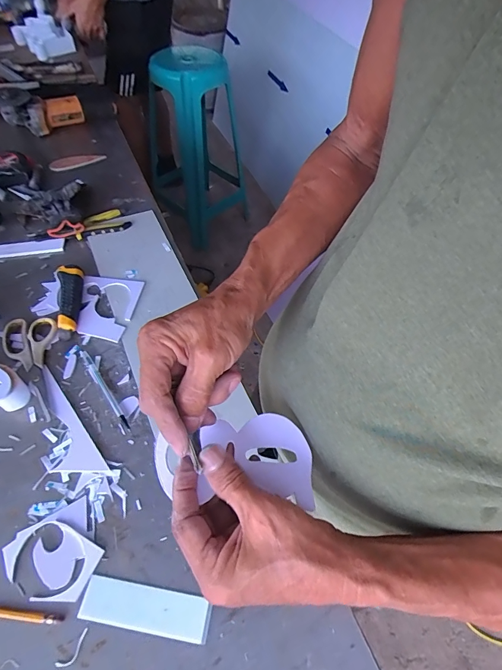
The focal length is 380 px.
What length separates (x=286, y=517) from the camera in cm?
24.3

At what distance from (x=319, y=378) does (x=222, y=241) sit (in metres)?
1.532

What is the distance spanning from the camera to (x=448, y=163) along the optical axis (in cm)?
18.3

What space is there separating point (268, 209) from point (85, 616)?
1.804 meters

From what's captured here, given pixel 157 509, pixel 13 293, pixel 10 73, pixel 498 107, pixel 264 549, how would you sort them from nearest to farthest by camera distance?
pixel 498 107 → pixel 264 549 → pixel 157 509 → pixel 13 293 → pixel 10 73

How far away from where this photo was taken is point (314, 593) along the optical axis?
0.761 feet

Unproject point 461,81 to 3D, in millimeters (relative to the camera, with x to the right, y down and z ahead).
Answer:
(96, -115, 171)

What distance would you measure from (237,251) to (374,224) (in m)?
1.593

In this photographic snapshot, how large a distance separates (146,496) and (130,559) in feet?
0.221

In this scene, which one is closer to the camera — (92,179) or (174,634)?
(174,634)

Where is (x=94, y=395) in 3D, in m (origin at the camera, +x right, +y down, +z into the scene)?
(-0.224, 0.087, 0.537)

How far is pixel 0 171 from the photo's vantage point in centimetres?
76.7

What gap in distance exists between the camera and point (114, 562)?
42.3 centimetres

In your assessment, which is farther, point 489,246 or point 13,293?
point 13,293

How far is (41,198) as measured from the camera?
720 millimetres

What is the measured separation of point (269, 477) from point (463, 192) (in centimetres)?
22.5

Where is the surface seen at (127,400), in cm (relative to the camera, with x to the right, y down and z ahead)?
(-17.5, 9.2, 53.3)

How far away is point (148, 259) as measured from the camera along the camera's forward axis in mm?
688

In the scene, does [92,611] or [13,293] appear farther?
[13,293]

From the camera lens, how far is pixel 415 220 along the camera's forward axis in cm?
20.6

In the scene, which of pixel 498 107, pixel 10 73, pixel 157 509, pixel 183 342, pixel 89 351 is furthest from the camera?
pixel 10 73

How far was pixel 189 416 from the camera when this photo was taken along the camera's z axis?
281 mm

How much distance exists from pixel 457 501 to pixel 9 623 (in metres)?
0.449
